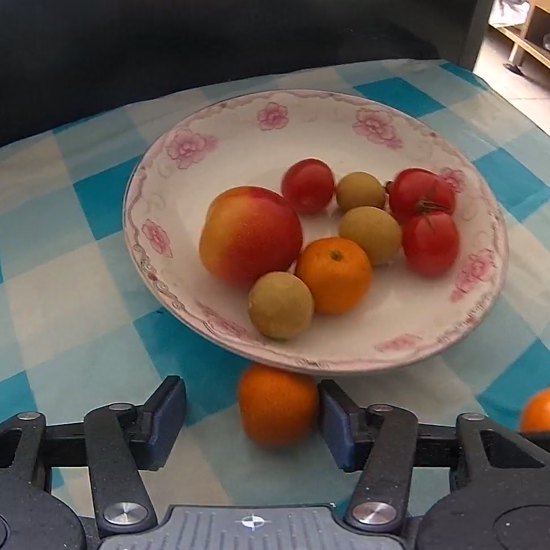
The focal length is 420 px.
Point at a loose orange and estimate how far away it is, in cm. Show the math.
Location: (276, 407)
Endpoints: (237, 399), (316, 419)
Size in pixels = sqrt((316 - 237)^2 + (419 - 399)^2) = 81 px
Actual size: about 2.9 cm
Distance from the camera = focal length * actual size / size in pixels = 420 * 2.9 / 81 = 15.0 cm
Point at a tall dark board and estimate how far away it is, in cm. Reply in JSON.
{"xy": [140, 23], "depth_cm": 23.4}
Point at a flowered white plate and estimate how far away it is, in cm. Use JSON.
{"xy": [310, 107], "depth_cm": 24.0}
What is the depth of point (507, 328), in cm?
18.4
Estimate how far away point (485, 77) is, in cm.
94.3
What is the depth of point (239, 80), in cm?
30.0
